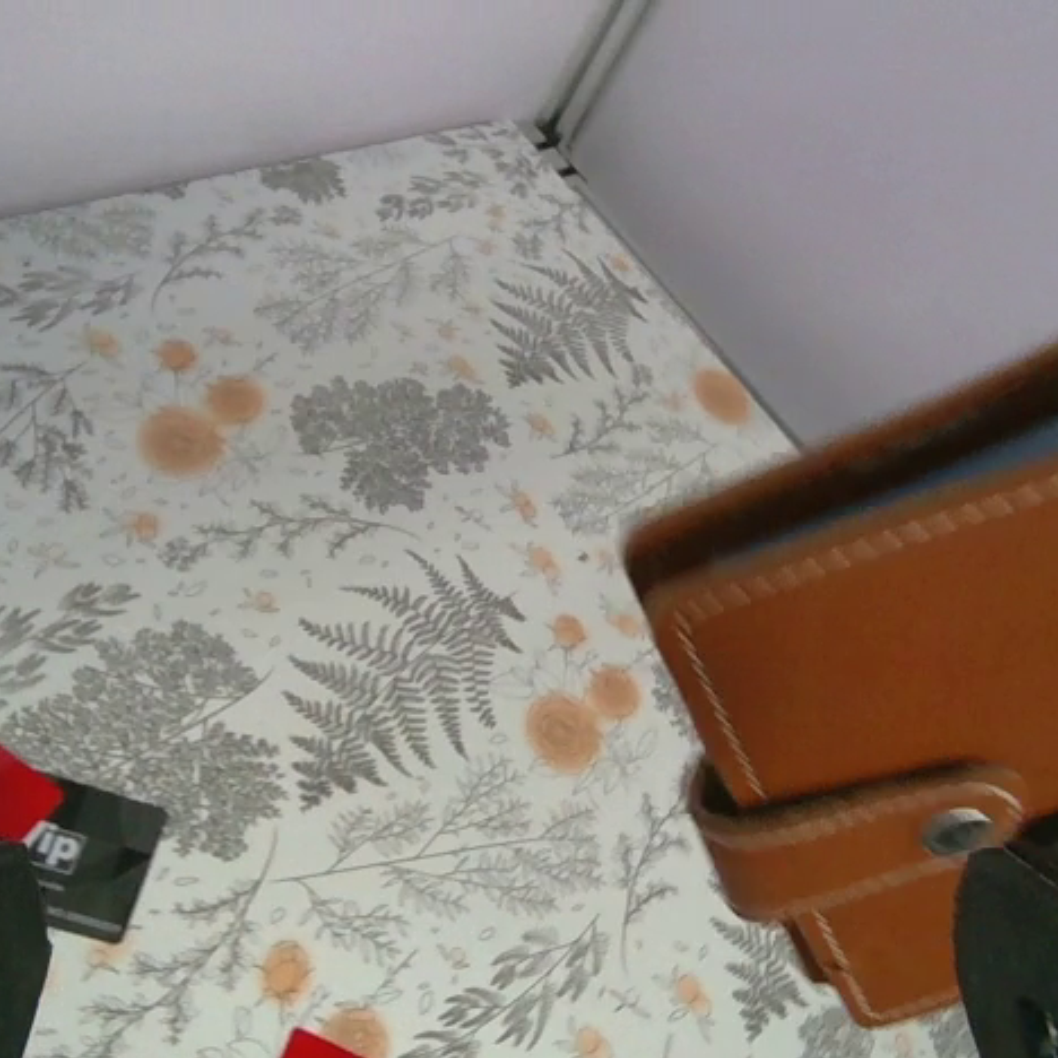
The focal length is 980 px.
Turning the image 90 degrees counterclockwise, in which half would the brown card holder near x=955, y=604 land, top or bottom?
Top.
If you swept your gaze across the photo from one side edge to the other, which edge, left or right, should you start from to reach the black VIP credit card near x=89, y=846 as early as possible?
Left.
